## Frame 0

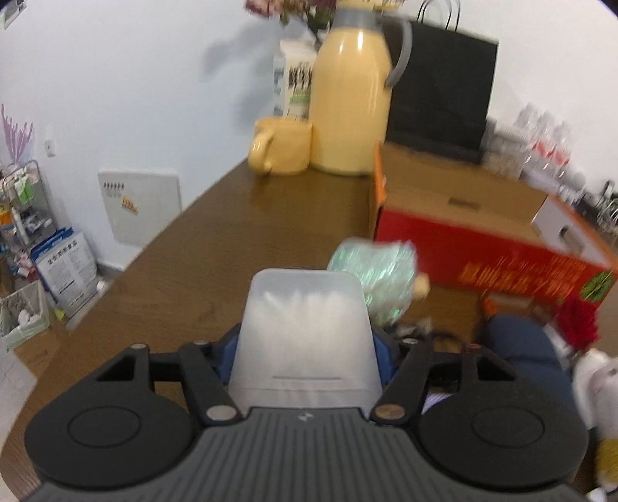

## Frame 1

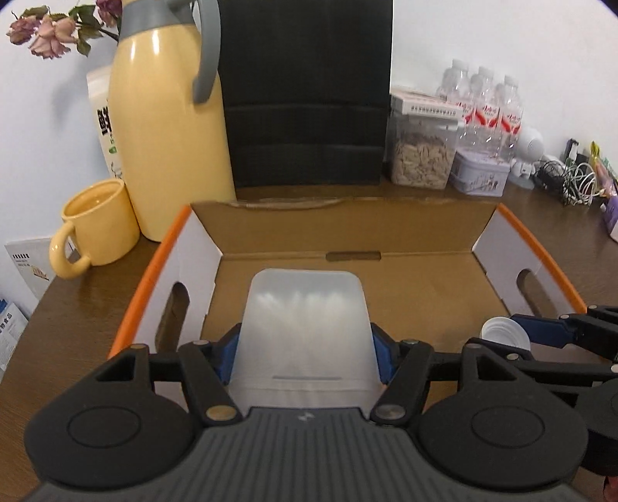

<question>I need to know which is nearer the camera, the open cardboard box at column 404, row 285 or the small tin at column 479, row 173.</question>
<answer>I'd say the open cardboard box.</answer>
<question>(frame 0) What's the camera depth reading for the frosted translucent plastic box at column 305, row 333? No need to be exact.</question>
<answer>About 12 cm from the camera.</answer>
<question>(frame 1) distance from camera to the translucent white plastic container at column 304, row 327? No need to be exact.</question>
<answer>Close to 12 cm.</answer>
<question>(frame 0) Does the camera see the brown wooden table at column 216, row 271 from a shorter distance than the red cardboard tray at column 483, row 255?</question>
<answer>nope</answer>
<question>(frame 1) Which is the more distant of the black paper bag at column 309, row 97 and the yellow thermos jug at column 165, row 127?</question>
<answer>The black paper bag sits farther back.</answer>
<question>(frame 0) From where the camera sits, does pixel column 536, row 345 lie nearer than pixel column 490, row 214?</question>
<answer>yep</answer>
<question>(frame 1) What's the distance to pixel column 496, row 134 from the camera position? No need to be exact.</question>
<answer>Somewhere near 43 cm.</answer>
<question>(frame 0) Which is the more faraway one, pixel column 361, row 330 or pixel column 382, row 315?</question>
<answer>It's pixel column 382, row 315.</answer>
